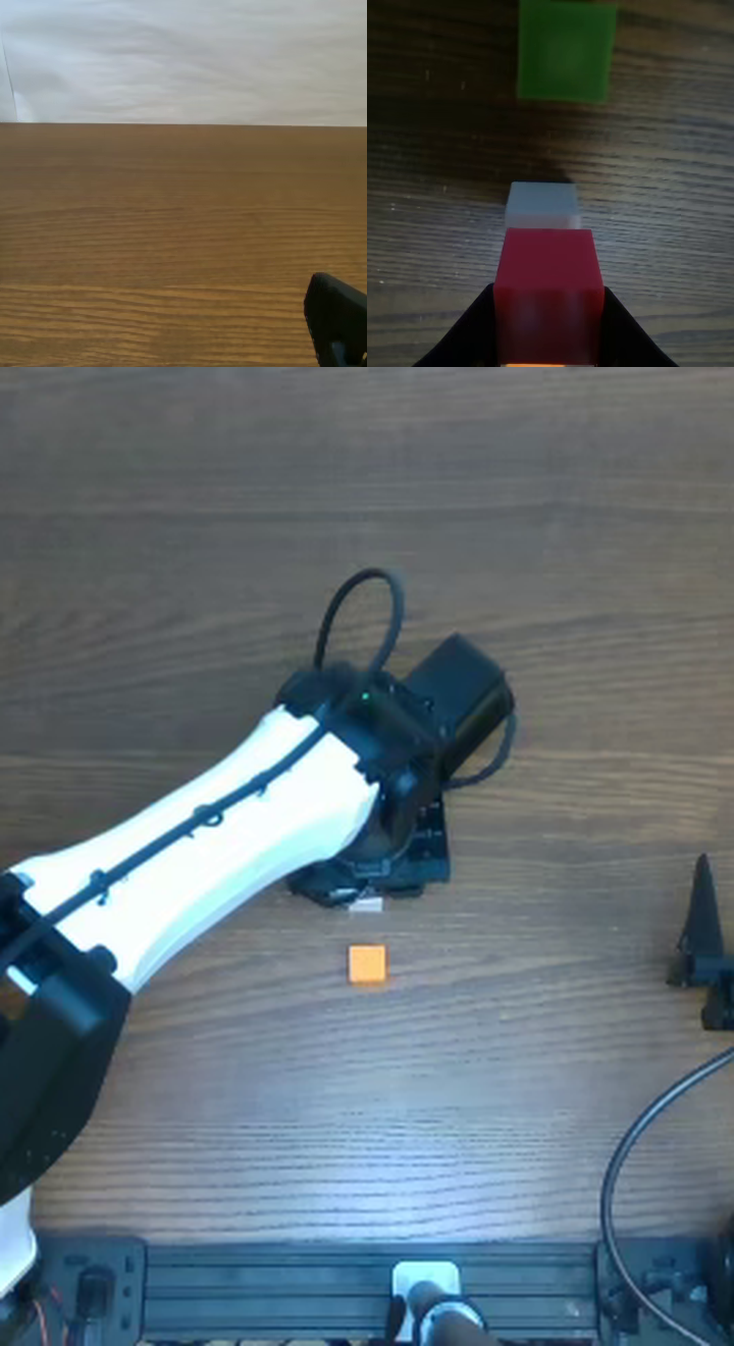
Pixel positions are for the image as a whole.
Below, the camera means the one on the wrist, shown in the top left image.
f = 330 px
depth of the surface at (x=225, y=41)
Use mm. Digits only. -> 568
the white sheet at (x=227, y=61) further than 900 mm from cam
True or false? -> False.
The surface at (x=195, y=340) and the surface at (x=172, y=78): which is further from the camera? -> surface at (x=172, y=78)
